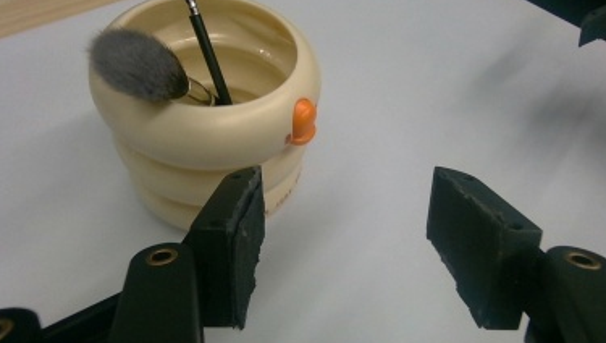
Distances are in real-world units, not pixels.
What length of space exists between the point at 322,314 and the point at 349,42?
0.25 meters

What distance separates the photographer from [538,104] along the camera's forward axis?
0.34 m

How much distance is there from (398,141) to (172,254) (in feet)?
0.77

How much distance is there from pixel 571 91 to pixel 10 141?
0.49 m

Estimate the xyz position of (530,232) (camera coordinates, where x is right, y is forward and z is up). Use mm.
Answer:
(46, 68, -12)

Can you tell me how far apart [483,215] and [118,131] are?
135 millimetres

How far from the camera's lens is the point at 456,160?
276 millimetres

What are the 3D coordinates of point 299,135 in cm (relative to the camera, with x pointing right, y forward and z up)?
(-0.1, 15.5, 1.6)

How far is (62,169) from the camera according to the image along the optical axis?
0.22 metres

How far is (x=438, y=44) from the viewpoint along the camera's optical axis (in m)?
0.36

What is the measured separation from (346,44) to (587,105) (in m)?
0.26

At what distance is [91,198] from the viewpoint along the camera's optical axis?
0.697ft

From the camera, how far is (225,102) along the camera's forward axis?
187 millimetres

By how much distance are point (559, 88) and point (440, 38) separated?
135mm

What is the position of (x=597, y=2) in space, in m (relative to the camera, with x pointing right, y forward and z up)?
(0.413, 0.473, 0.237)

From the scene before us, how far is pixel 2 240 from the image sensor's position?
7.57 inches

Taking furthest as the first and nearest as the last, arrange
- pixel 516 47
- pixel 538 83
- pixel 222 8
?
1. pixel 516 47
2. pixel 538 83
3. pixel 222 8

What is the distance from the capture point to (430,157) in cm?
27.3

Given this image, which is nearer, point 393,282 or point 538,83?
point 393,282

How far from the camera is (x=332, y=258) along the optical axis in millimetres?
214

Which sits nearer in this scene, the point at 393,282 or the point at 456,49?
the point at 393,282

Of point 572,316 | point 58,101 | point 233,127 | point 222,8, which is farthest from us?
point 58,101

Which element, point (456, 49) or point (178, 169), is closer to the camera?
point (178, 169)
